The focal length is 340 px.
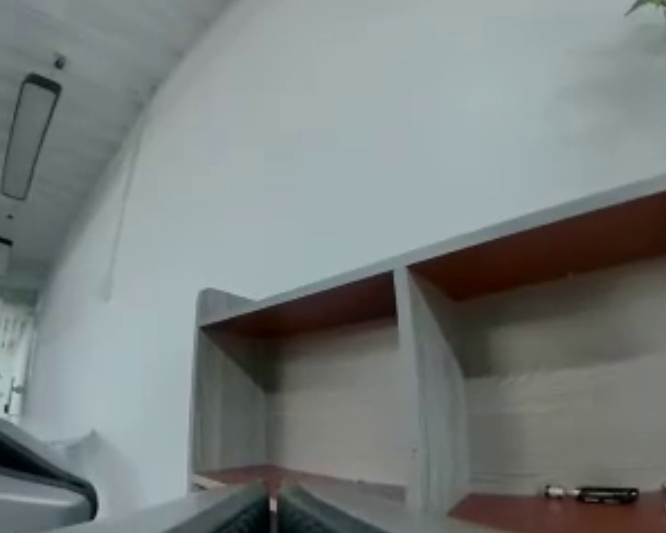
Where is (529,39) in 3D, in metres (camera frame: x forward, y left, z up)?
(0.419, -0.280, 0.318)

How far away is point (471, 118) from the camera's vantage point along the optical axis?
1.458 feet

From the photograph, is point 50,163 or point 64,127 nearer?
point 64,127

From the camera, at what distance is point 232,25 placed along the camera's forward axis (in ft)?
3.93

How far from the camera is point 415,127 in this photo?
1.634ft

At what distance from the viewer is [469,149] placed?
0.43 meters

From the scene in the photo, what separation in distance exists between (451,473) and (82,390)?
162.2cm

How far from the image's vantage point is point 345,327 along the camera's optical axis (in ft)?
1.50

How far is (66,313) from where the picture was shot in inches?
72.53

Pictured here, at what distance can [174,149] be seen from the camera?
1157 mm

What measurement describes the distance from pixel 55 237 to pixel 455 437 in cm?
397.7

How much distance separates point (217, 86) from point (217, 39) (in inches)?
15.73

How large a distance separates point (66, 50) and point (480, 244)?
7.334 ft

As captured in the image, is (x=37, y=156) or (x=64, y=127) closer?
(x=37, y=156)

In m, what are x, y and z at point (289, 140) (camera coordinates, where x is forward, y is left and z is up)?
(0.688, 0.085, 0.262)

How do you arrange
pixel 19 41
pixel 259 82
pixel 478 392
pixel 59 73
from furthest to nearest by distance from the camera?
pixel 59 73, pixel 19 41, pixel 259 82, pixel 478 392

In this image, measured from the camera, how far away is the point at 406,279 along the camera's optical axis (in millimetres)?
277

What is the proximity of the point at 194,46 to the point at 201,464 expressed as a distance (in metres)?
1.83

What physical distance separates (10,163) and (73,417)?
1612 millimetres

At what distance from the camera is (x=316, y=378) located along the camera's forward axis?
460 mm

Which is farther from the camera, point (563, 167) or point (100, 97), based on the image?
point (100, 97)

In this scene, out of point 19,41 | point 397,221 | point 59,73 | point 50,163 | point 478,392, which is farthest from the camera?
point 50,163

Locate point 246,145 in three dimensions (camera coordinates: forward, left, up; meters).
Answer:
(0.802, 0.204, 0.302)
